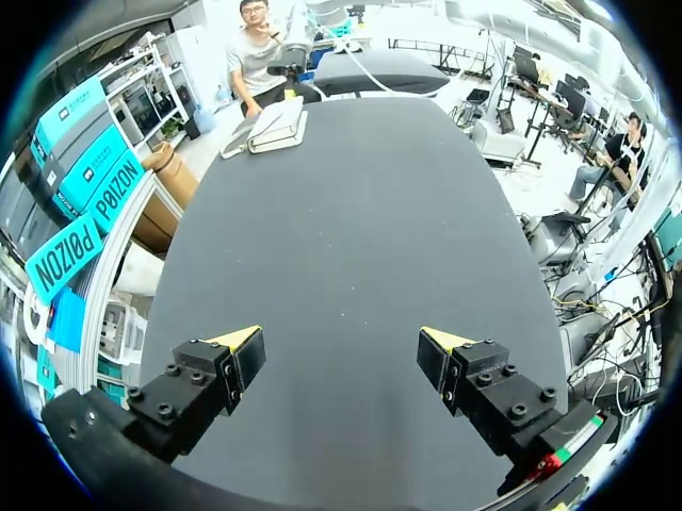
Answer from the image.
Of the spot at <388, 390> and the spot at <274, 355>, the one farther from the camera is the spot at <274, 355>.
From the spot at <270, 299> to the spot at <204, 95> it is 4220 mm.
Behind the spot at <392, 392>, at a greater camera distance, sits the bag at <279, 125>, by 270 mm.
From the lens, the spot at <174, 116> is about 2277 mm away.
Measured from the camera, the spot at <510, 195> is 1298 mm away.
